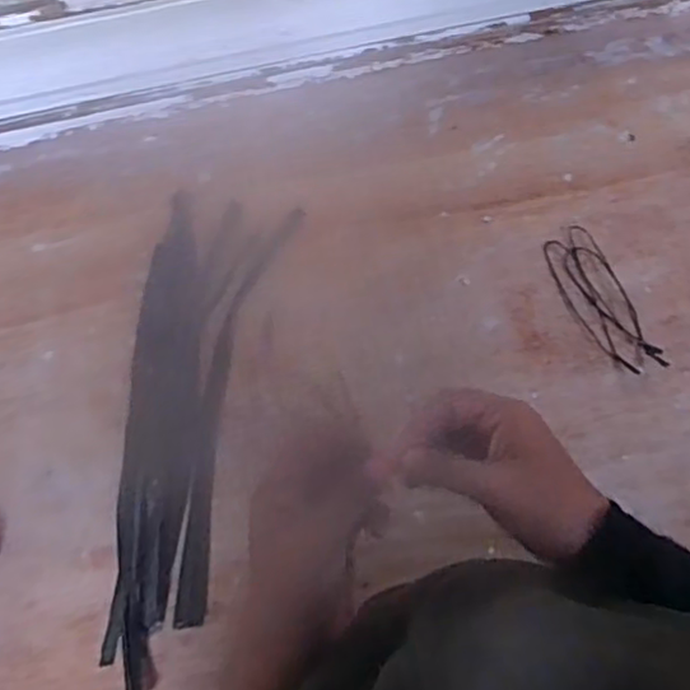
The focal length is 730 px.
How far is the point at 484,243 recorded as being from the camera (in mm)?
604

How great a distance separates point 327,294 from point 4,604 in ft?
0.980

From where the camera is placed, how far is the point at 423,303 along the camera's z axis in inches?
23.45

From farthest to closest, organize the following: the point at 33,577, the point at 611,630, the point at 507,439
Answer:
the point at 33,577 > the point at 507,439 > the point at 611,630

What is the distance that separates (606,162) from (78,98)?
0.455m

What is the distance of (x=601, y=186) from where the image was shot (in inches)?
23.75

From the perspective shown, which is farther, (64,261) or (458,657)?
(64,261)

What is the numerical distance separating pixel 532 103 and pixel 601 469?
31.2 cm

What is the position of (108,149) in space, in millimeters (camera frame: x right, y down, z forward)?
(-209, -179, 651)

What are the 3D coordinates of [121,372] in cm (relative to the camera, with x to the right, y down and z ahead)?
(-16.8, 1.2, 60.1)

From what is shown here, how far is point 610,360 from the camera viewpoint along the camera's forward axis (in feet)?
1.882

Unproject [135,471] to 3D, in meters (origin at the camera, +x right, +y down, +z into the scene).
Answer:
(-0.147, 0.081, 0.579)

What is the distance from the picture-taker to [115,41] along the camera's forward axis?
594 millimetres

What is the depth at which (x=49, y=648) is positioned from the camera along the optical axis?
0.562 metres

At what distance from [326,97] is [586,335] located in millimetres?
304

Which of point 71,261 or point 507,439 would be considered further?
point 71,261

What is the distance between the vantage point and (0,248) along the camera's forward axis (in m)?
0.627

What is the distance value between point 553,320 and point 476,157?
0.502 feet

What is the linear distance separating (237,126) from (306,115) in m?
0.063

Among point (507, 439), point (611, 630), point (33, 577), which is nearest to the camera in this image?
point (611, 630)

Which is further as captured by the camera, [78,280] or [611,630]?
[78,280]

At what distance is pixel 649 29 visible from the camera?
0.634 metres

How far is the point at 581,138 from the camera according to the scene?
2.011 ft
